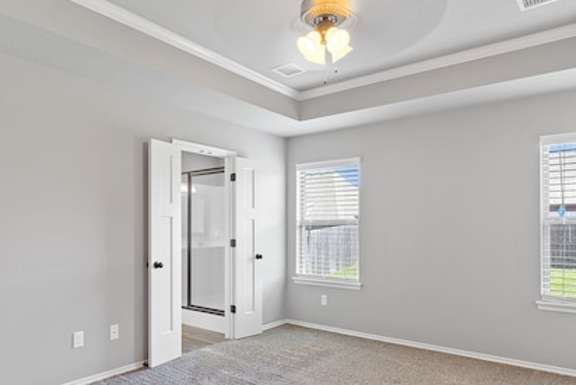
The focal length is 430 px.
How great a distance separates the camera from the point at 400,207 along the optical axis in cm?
482

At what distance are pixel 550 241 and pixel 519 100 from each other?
4.34ft

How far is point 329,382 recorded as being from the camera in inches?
137

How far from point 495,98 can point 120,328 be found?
398 cm

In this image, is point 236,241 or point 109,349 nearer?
point 109,349

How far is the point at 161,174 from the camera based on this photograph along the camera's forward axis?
397 centimetres

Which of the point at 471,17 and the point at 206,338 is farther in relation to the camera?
the point at 206,338

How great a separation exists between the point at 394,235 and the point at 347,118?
139 cm

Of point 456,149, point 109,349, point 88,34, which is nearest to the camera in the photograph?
point 88,34

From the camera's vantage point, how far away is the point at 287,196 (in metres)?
5.71

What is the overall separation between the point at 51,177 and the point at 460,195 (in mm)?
3760

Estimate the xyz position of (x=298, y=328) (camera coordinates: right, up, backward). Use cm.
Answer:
(12, -171, -528)

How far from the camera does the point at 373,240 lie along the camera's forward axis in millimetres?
4976

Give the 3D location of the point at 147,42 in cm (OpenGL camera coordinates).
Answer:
(-107, 112, -329)

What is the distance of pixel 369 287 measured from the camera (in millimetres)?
4951

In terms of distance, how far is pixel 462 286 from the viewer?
4.38 m

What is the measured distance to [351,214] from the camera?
5198 millimetres

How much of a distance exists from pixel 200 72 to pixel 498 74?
247 centimetres

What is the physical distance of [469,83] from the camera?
3.88 metres

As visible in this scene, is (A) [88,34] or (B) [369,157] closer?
(A) [88,34]

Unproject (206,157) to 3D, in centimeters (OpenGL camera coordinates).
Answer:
(-110, 45, -572)

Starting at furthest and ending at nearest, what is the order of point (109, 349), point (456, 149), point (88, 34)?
point (456, 149)
point (109, 349)
point (88, 34)

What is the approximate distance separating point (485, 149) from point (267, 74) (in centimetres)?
223
